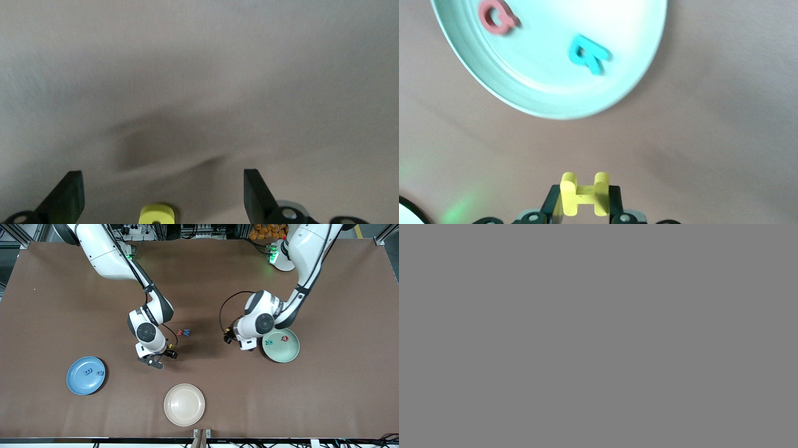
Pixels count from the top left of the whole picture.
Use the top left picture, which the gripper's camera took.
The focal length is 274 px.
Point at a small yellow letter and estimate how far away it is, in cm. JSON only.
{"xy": [155, 212], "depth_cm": 17.3}
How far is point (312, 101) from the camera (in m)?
0.170
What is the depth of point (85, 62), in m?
0.163
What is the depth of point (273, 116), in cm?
17.1
